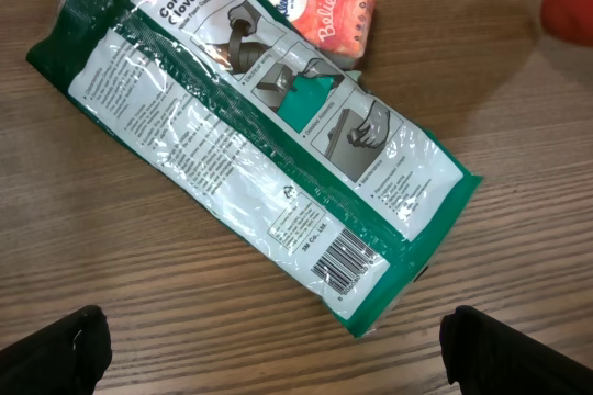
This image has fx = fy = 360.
What direction should the gripper shift laterally to get closer to the package at x=335, y=184?
Right

Is the barcode at x=347, y=259 within a 30 cm straight-line reach from the fingertips of the gripper?
Yes

To drag the barcode at x=347, y=259 across to the package at x=335, y=184, does it go up or down in the image?
Up

